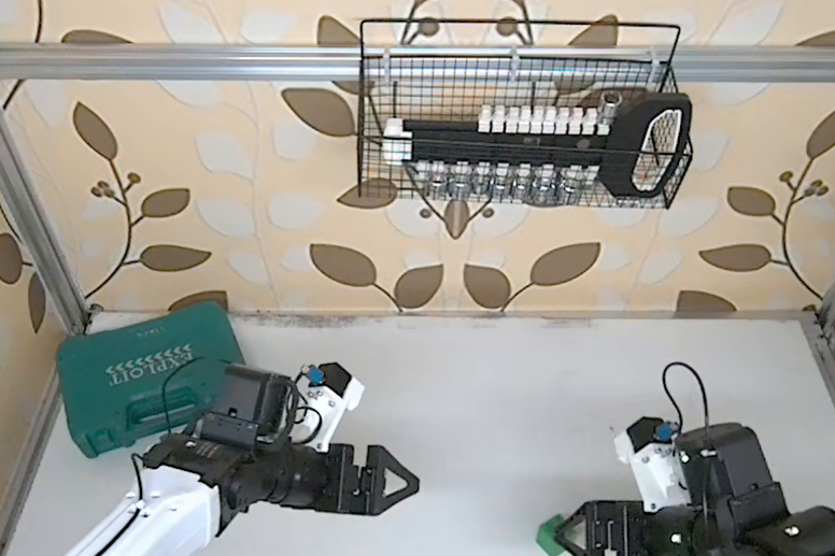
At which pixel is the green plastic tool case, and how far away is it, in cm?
(126, 386), 108.9 cm
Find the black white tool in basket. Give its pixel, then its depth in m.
(642, 143), 0.848 m
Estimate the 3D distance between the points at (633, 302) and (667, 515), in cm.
59.1
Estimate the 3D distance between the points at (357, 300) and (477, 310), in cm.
19.1
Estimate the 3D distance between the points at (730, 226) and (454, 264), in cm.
39.6
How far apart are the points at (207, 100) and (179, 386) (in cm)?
37.3
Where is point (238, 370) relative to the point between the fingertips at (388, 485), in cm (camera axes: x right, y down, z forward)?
-12.6, -11.7, -15.8
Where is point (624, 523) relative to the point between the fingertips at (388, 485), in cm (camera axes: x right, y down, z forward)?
21.9, 2.2, -10.9
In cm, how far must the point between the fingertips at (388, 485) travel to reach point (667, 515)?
28.2
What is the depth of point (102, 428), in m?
1.038
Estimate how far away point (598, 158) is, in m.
0.860
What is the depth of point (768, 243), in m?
1.165
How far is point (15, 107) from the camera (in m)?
0.999
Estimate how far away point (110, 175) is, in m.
1.074
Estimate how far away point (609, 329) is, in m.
1.216
